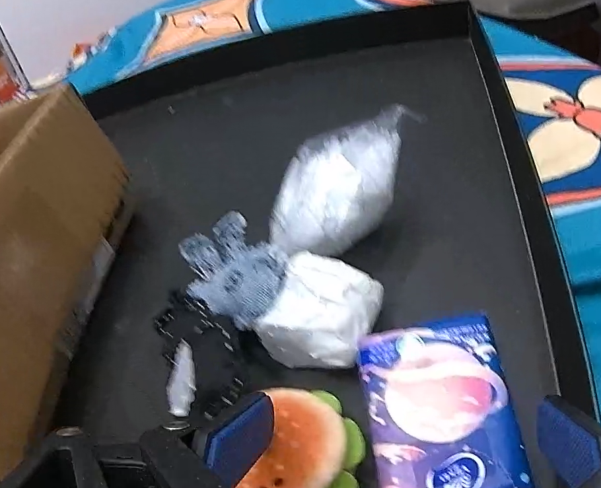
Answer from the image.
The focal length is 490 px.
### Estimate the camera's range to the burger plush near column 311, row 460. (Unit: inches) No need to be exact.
6 in

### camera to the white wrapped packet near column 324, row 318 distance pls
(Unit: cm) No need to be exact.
18 cm

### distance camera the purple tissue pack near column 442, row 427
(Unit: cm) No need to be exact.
15 cm

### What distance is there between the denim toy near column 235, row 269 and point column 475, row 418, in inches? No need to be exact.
5 in

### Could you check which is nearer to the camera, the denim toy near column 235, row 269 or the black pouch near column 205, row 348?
the black pouch

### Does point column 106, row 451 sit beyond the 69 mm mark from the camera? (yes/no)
yes

